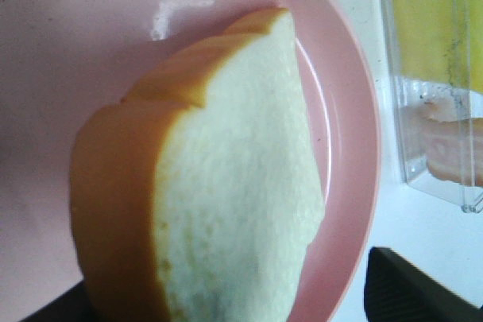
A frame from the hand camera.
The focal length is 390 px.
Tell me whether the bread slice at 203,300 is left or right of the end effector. left
